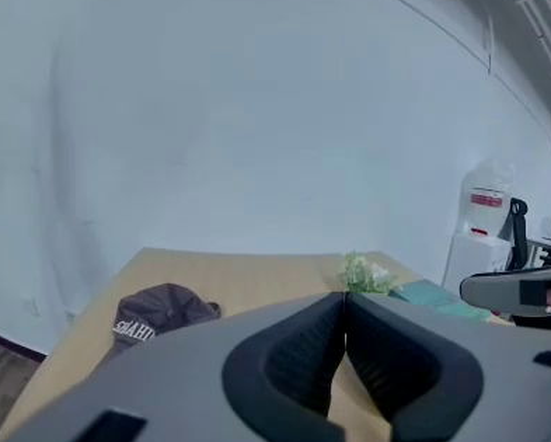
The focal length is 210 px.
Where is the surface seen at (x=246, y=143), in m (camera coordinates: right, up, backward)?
(-0.127, 0.302, -0.836)

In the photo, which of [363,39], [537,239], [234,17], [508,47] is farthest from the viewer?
[537,239]

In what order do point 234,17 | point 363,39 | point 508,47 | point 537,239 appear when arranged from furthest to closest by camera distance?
point 537,239 → point 508,47 → point 363,39 → point 234,17

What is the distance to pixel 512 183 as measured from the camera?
2.572 feet

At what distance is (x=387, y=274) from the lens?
1.765ft

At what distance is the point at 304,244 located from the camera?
96.4cm

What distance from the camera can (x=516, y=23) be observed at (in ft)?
2.48

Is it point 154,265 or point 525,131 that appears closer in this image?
point 154,265

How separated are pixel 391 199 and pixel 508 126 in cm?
163.3

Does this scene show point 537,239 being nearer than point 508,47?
No

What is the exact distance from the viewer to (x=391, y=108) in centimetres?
87.3

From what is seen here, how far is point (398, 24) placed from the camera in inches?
29.73

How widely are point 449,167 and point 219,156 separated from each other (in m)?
1.33

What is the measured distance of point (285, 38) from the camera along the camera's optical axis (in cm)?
74.2

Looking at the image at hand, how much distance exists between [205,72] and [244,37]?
0.734 ft

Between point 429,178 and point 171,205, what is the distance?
1.33m

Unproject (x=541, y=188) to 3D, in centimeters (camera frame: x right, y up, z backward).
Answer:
(350.6, 30.2, -137.9)

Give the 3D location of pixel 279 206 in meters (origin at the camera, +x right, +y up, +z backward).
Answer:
(0.016, 0.059, -0.911)

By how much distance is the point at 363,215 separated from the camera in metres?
0.98

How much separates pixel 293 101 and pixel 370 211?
25.22 inches

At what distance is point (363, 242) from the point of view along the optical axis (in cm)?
101.4

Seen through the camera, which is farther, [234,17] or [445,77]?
[445,77]

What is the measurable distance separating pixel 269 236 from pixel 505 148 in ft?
7.02
